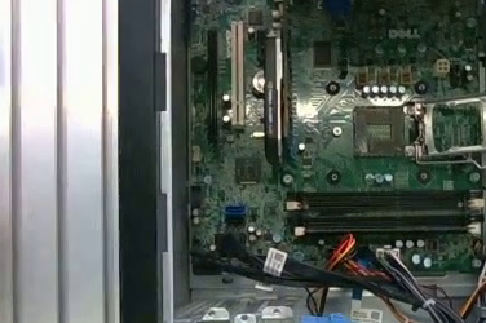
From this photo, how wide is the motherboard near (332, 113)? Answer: I'd estimate 244 mm.
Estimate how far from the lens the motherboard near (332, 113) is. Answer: About 430 mm.
